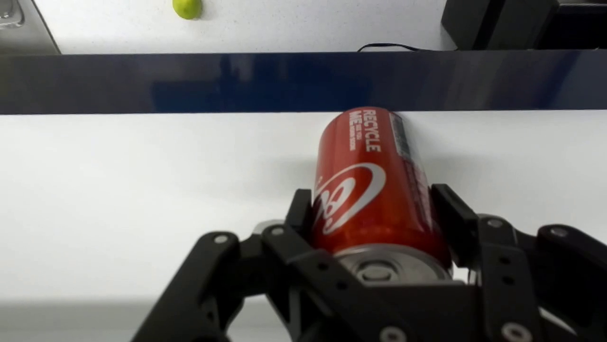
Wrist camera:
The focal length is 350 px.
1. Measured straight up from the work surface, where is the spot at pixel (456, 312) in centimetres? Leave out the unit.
13
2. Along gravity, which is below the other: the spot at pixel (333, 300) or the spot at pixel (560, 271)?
spot at pixel (560, 271)
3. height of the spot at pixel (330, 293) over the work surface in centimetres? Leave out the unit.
12
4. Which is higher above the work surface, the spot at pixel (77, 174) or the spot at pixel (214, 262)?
spot at pixel (214, 262)
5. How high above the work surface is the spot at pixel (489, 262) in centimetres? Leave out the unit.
11
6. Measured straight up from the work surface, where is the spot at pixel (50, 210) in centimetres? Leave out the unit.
0
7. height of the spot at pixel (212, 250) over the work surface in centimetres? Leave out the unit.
10
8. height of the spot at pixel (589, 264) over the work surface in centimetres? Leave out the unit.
11
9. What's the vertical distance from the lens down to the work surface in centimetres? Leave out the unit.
16
